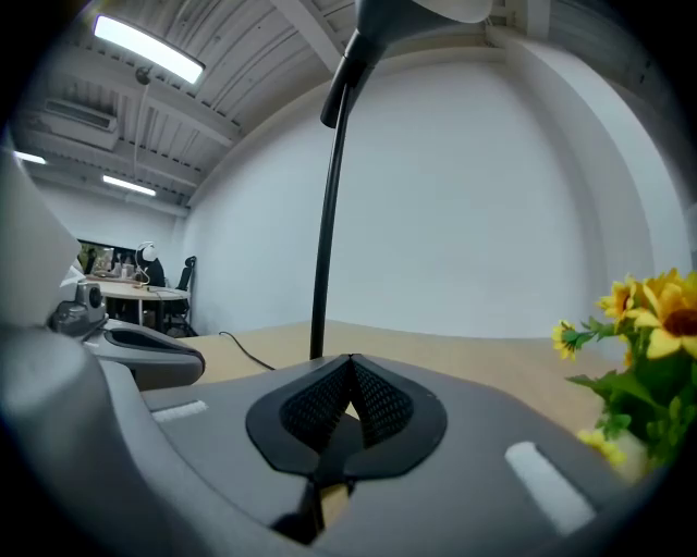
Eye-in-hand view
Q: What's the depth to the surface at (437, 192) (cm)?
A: ~59.3 cm
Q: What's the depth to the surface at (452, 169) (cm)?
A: ~56.7 cm
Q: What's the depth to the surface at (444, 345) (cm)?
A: ~41.9 cm
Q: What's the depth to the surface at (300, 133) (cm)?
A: ~109.9 cm
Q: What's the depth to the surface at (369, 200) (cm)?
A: ~73.0 cm
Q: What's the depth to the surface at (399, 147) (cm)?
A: ~68.9 cm
